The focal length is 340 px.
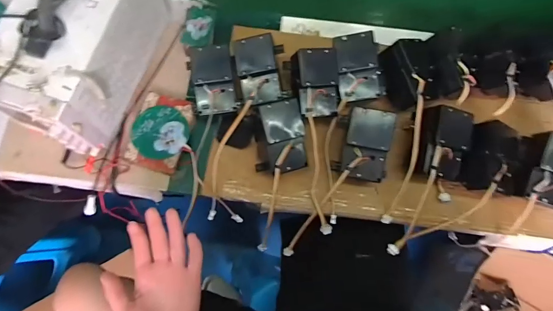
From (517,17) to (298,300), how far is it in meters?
0.700

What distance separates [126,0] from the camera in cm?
42.7

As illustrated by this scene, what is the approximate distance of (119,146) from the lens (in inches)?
19.81

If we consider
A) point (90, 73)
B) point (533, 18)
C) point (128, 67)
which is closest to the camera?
point (90, 73)

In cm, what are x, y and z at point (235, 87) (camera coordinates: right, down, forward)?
(-6.4, -10.4, 50.5)

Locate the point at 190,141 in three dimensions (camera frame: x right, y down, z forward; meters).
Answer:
(-0.134, -0.021, 0.509)

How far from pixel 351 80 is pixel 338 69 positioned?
24mm

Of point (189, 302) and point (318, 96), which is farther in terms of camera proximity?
point (318, 96)

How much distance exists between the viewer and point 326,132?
20.64 inches

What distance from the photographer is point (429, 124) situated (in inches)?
19.50

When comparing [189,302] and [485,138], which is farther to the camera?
[485,138]

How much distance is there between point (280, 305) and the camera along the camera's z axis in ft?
2.319

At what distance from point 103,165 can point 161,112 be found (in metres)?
0.116

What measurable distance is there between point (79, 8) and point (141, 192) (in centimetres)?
26.3

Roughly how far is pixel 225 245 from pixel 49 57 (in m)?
0.971

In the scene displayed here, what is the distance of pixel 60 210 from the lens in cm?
81.0

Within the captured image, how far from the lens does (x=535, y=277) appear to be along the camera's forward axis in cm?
116.4

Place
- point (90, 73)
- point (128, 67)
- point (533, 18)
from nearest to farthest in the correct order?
point (90, 73) → point (128, 67) → point (533, 18)

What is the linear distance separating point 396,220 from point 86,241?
3.452ft

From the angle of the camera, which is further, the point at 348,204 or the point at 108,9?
the point at 348,204

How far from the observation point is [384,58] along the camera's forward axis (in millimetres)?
536

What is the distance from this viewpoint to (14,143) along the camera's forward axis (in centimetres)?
49.5

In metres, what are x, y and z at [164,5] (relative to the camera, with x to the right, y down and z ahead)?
(-0.185, -0.248, 0.539)
